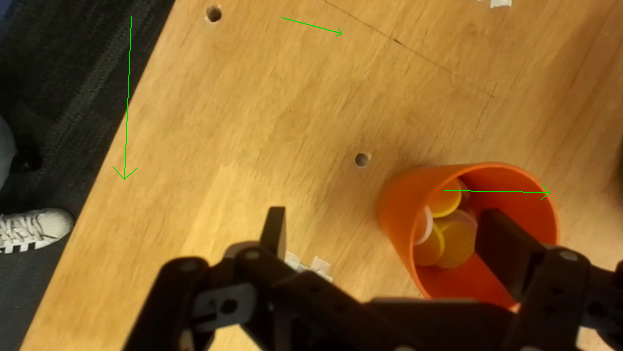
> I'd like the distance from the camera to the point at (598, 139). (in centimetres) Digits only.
26.7
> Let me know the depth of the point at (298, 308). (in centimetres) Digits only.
8.7
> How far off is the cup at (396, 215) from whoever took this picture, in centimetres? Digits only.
19.8
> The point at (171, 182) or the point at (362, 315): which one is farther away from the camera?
point at (171, 182)
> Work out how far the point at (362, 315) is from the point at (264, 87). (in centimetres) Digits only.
18.2
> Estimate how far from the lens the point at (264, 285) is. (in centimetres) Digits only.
10.1
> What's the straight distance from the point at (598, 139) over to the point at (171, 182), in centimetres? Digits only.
31.0
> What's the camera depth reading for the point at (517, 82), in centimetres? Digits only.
25.3
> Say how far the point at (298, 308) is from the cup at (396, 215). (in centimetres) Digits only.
12.2
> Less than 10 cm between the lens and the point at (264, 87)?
No.
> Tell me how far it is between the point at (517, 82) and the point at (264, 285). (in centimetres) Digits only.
24.1
